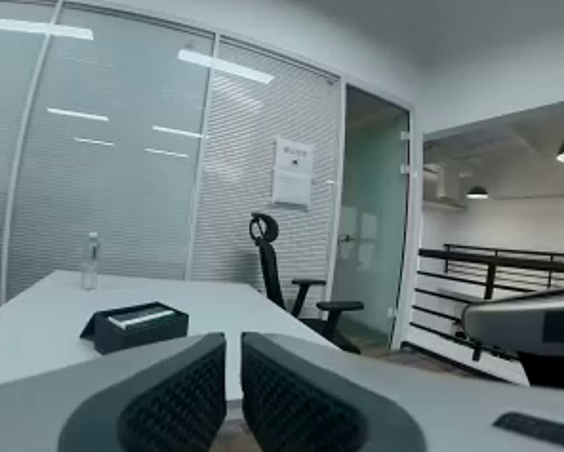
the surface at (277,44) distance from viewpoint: 6.5 feet
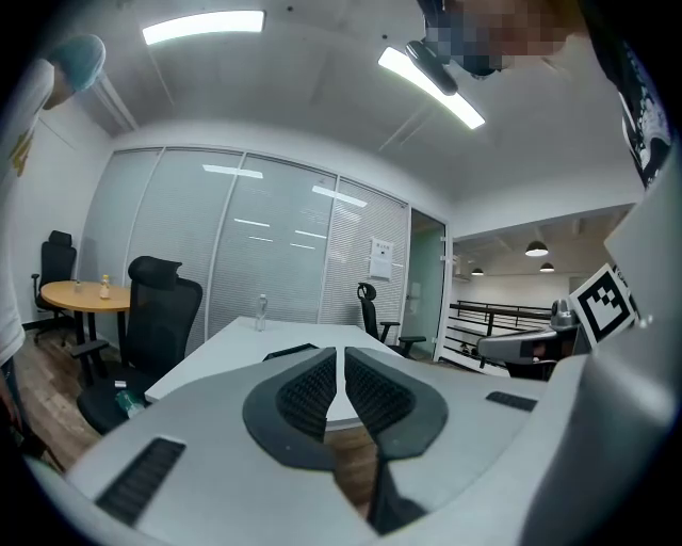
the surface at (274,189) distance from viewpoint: 5.0 feet
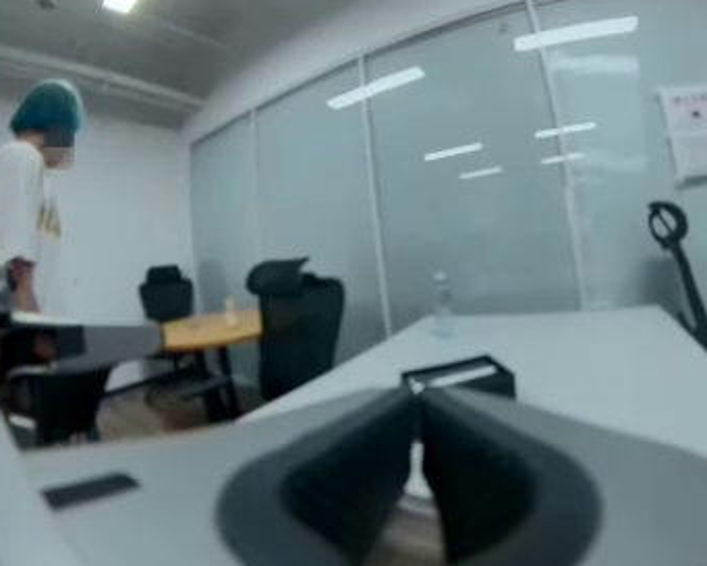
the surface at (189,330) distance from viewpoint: 6.0 feet
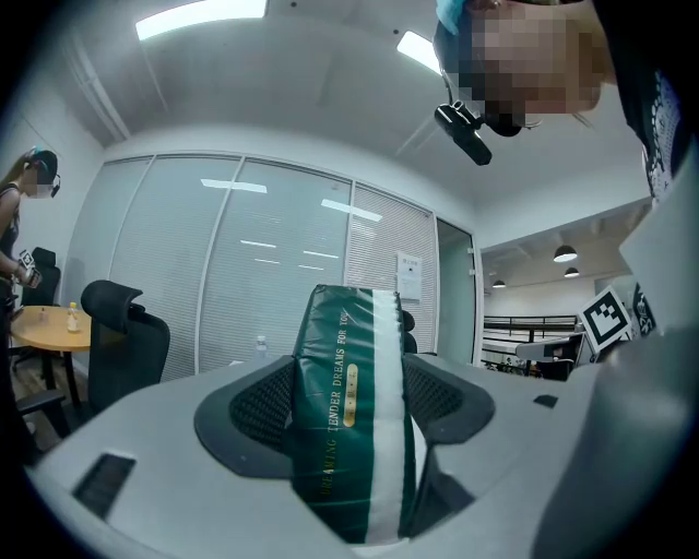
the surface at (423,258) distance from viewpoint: 5.6 feet
